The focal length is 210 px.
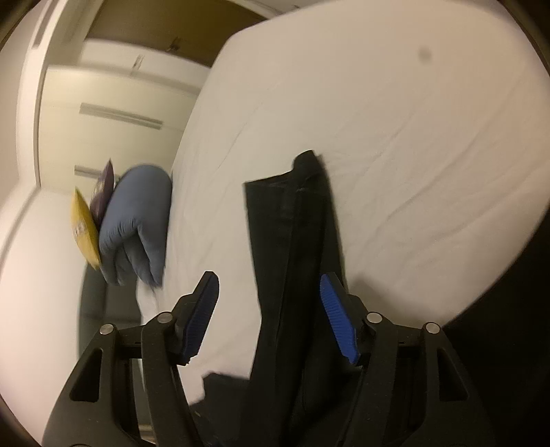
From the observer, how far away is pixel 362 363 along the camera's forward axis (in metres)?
0.066

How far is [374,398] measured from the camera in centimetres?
4.4

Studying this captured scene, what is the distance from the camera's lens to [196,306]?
0.087 m

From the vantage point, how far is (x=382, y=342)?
0.214ft

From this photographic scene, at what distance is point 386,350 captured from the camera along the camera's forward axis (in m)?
0.061

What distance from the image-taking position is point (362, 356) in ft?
0.215

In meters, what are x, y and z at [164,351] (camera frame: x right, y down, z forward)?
(-0.039, 0.044, 0.060)

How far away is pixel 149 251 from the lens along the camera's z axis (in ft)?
2.696

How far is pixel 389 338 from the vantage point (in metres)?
0.067

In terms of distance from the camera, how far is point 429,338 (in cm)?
6.1

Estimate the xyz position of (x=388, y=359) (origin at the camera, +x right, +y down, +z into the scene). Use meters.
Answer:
(0.040, 0.046, 0.057)

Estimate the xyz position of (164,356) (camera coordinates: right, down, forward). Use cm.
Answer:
(-3.9, 4.5, 5.8)
